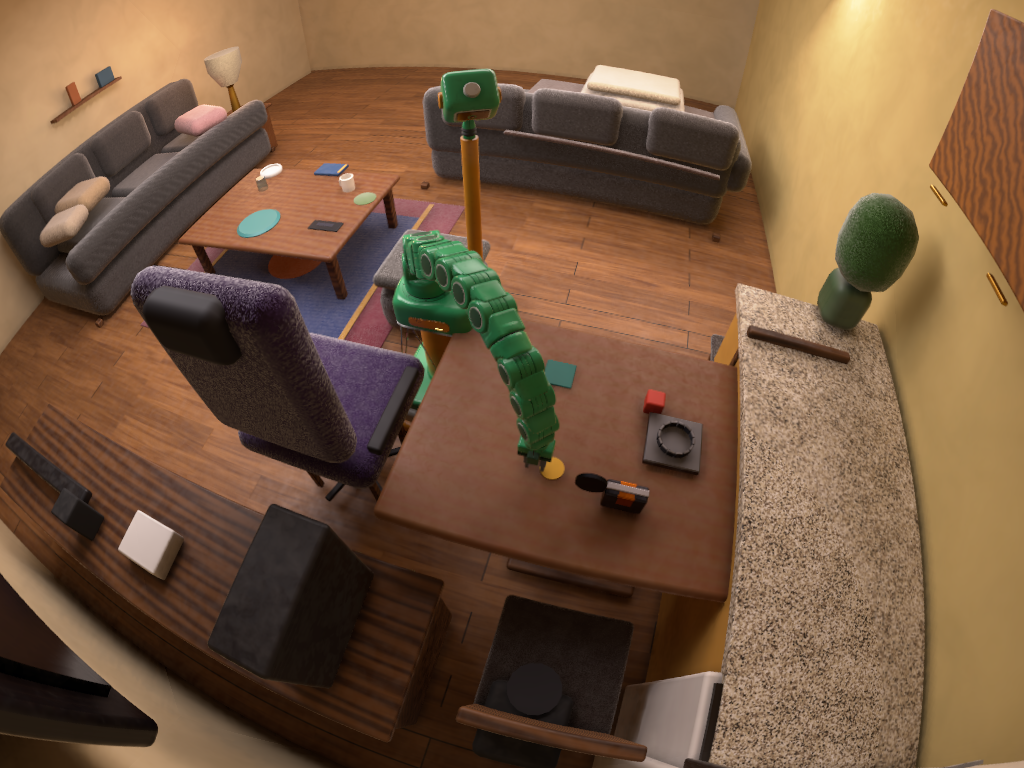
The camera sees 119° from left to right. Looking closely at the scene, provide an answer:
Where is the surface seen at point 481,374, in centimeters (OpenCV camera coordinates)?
(-10.0, -3.1, 161.1)

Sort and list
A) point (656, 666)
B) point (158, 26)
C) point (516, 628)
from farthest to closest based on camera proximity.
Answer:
point (158, 26), point (656, 666), point (516, 628)

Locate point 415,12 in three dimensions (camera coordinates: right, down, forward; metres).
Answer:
(-1.284, -4.944, 5.149)

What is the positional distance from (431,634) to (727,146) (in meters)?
3.193

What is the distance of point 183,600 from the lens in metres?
1.297

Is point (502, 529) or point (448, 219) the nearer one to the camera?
point (502, 529)

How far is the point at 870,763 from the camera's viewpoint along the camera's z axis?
2.398 ft

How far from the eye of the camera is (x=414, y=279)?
1634mm

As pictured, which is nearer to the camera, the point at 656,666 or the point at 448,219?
the point at 656,666

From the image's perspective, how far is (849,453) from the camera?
127.6 centimetres

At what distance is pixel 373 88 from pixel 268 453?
18.077ft

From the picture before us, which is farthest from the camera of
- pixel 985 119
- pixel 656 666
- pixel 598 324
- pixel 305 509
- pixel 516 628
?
pixel 598 324

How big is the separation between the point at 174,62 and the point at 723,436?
617.9 centimetres

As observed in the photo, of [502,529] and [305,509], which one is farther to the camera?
[305,509]

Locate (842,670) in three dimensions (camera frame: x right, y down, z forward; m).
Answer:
(0.839, 0.727, 0.898)

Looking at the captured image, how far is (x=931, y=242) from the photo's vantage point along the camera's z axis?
50.33 inches

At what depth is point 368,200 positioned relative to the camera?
2.864 m

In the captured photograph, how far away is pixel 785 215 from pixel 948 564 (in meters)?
2.785

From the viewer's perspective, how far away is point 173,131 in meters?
3.732

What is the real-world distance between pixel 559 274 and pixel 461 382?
1691 mm

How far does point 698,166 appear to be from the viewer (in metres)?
2.983

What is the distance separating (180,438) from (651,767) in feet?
8.778

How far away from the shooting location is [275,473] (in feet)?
7.247
